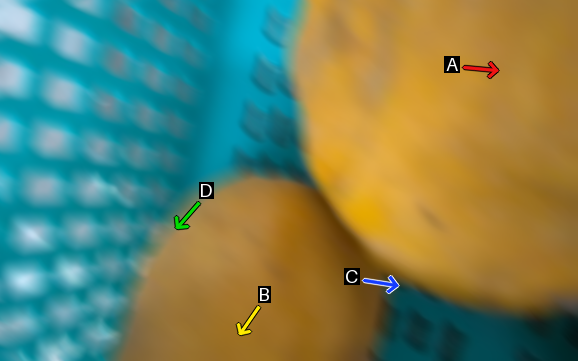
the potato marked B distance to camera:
7.9 cm.
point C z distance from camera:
12.3 cm.
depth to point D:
9.0 cm.
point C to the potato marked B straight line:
6.0 cm.
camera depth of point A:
5.1 cm.
